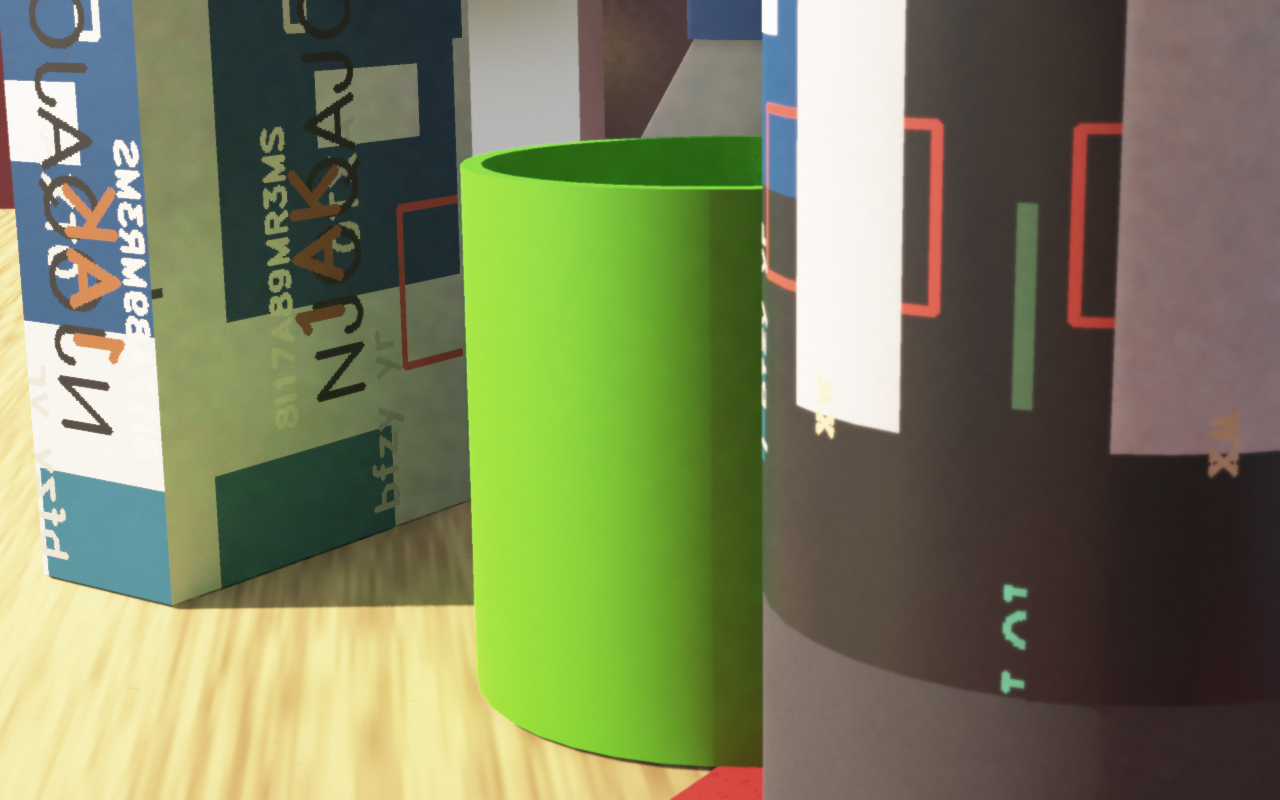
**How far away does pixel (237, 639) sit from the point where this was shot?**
approx. 344mm

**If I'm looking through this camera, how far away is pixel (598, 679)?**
approx. 288mm

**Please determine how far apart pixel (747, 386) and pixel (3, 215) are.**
approx. 731mm

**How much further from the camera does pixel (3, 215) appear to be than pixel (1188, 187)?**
approx. 744mm

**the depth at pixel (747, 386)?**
approx. 273mm

